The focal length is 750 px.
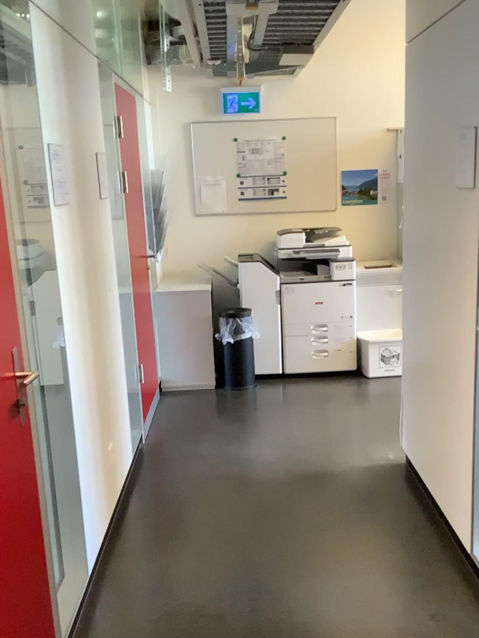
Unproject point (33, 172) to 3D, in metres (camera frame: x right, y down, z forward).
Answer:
(-0.65, -0.46, 2.42)

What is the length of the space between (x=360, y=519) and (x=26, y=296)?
6.36 ft

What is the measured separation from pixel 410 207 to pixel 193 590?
1.84m

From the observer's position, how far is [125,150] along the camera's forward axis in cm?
440

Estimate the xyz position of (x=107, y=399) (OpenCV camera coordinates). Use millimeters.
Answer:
(-608, 373, 3496)

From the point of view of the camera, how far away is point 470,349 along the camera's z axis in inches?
114

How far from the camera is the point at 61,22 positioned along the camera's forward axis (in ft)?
9.45

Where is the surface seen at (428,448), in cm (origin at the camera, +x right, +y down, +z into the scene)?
(88, 61, 348)

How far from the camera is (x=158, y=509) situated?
3635 mm

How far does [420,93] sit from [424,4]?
0.36m

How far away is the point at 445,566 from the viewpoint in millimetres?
2976

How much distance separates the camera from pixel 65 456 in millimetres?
2699

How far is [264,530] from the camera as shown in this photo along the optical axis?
133 inches

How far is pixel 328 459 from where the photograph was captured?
165 inches

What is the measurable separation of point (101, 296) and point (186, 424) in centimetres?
171

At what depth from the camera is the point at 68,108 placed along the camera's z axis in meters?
2.92
